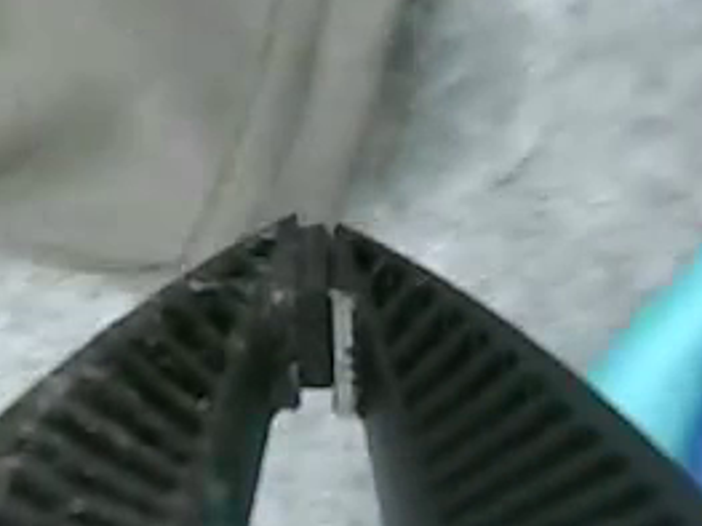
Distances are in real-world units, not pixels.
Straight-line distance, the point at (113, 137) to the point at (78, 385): 11.5 cm.
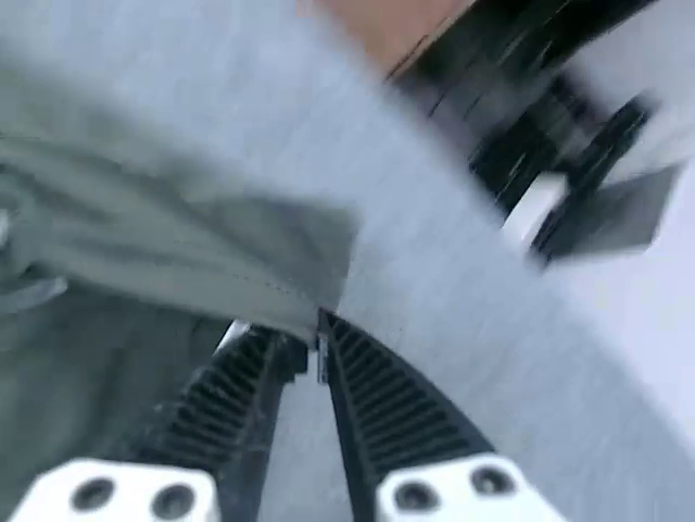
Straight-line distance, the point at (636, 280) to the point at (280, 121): 68.2 cm.
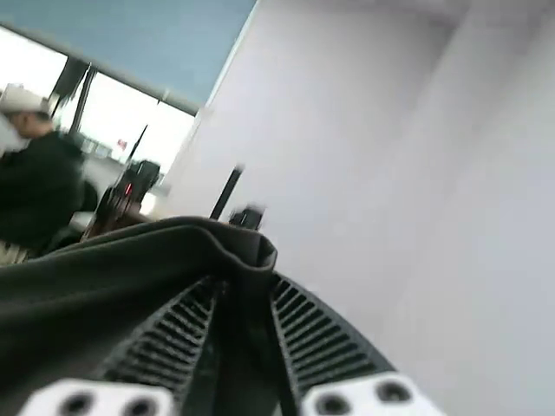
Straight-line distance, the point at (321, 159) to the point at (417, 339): 98.1 cm.
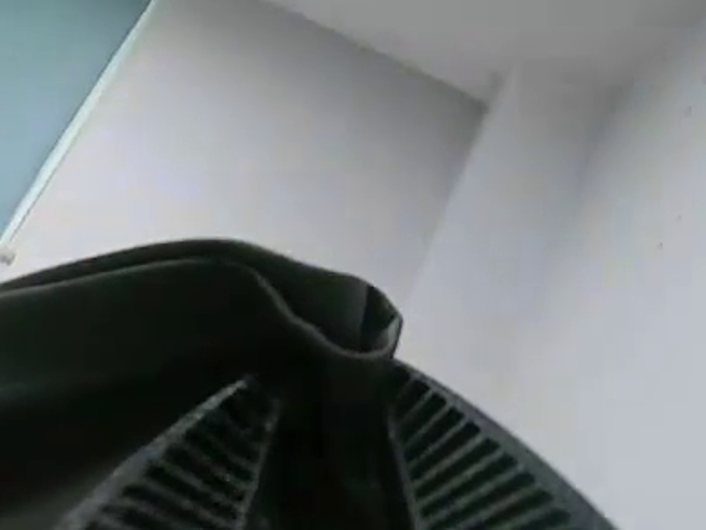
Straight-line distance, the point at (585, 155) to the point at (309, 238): 76.6 cm.
